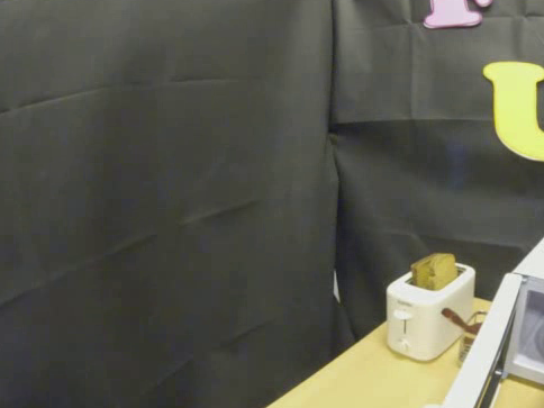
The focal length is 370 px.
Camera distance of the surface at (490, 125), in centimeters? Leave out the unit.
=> 78.7
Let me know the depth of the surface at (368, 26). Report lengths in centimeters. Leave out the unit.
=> 99.7
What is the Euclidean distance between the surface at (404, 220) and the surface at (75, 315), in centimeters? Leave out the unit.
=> 90.2
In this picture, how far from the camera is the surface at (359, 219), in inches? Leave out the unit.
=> 42.7
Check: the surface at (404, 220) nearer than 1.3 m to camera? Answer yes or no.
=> Yes.
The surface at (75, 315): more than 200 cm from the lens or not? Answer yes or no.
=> No.
